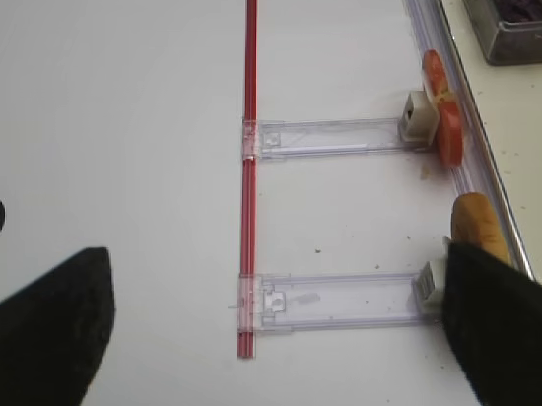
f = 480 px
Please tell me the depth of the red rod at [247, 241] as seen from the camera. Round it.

36 cm

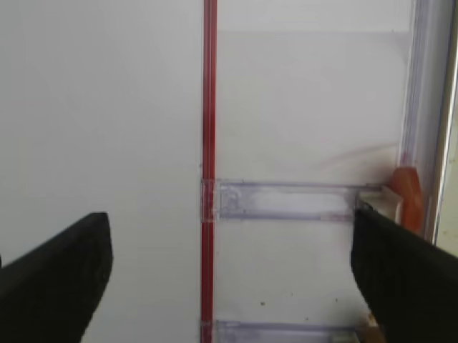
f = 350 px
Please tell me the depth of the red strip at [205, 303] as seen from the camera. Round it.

33 cm

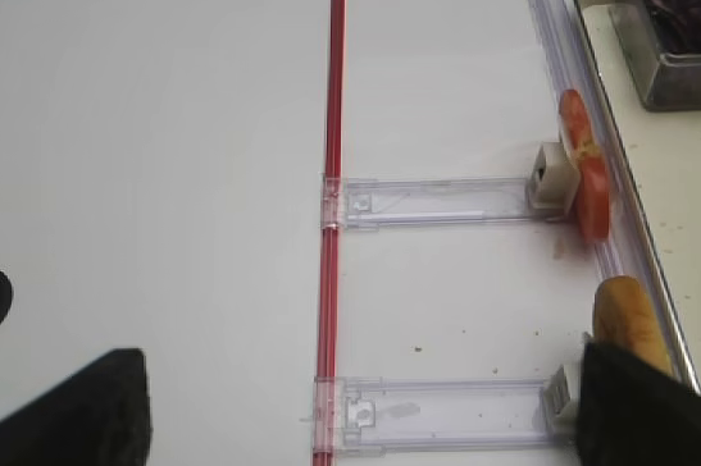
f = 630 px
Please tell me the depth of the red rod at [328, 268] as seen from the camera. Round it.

38 cm

